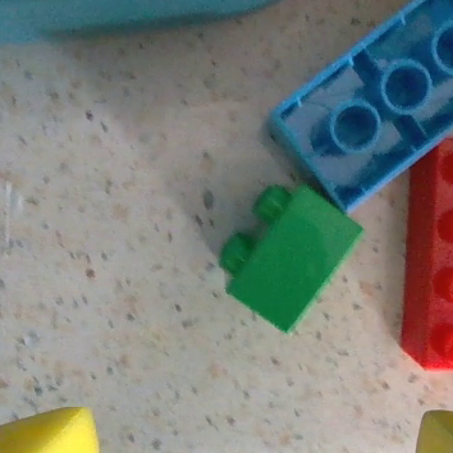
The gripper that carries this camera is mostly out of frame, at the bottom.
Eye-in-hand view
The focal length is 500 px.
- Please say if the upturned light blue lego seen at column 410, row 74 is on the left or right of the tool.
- Right, as far as I can tell.
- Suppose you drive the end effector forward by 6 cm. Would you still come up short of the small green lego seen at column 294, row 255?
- No
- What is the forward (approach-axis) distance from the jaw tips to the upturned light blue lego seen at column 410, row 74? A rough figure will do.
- Still 0.06 m.
